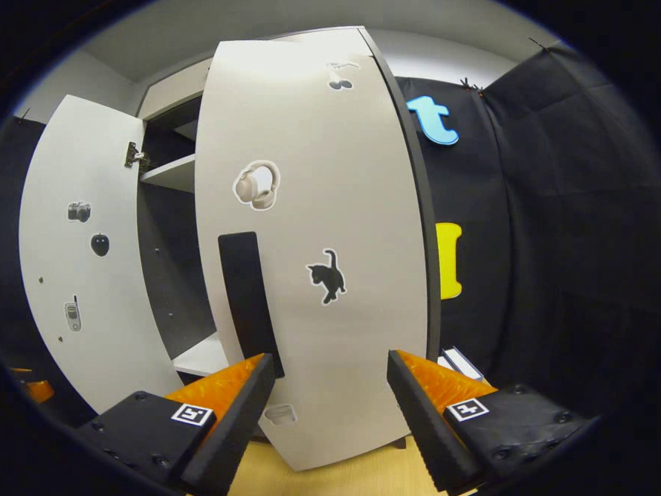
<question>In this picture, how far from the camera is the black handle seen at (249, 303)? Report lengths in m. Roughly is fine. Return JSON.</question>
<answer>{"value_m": 0.24}</answer>
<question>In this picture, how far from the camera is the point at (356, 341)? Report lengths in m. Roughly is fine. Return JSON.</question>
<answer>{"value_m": 0.27}</answer>
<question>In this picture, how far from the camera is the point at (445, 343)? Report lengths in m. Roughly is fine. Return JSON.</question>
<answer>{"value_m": 0.76}</answer>
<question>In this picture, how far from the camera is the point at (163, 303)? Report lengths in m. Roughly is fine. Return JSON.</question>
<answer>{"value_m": 0.40}</answer>
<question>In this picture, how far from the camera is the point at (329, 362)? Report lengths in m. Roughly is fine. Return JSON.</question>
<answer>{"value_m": 0.27}</answer>
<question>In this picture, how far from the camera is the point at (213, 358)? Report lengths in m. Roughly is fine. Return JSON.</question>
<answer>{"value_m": 0.41}</answer>
